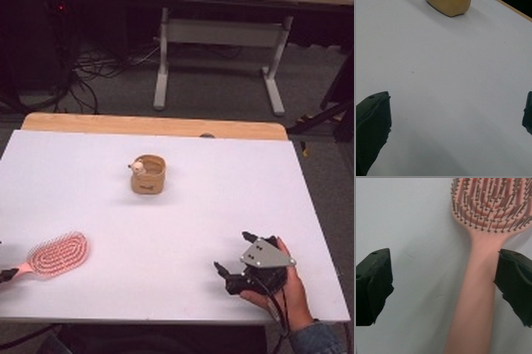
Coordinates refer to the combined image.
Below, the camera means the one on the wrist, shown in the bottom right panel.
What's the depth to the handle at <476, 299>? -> 0.110 m
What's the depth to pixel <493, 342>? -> 0.127 m
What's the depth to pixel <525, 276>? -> 0.082 m
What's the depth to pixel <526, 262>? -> 0.087 m
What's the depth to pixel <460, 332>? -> 0.101 m
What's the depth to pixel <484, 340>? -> 0.101 m
